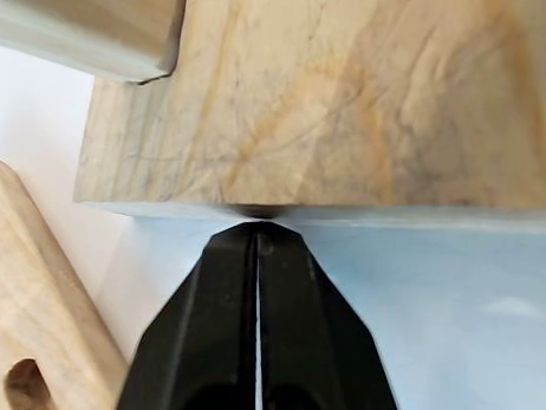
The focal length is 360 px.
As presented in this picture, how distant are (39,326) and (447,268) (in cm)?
11.2

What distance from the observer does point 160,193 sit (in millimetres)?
85

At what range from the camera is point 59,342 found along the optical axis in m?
0.100

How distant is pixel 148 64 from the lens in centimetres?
8.5

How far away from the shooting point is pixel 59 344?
100mm

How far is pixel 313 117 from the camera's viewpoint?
2.54 inches

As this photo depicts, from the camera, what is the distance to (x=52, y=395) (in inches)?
3.66

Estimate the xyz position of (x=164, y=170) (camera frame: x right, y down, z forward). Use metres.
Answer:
(-0.026, -0.008, 0.086)

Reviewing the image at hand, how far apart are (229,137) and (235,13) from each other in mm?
29

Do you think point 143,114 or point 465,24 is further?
point 143,114

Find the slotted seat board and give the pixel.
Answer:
(340, 52)

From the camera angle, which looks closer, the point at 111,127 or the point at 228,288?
the point at 228,288

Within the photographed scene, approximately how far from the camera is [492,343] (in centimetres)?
7.2

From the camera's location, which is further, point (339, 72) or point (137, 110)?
point (137, 110)

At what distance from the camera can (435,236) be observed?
8.0 centimetres

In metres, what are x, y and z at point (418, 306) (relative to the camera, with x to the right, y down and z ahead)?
(0.031, 0.022, 0.079)
